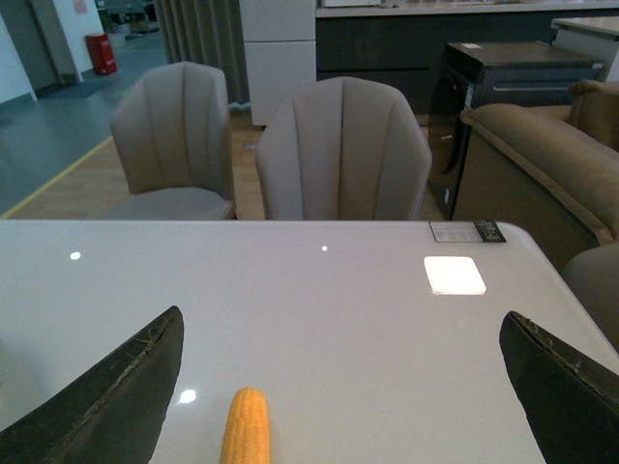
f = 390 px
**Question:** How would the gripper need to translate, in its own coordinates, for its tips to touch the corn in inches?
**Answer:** 2.7 inches to the left, 10.8 inches down, 5.9 inches forward

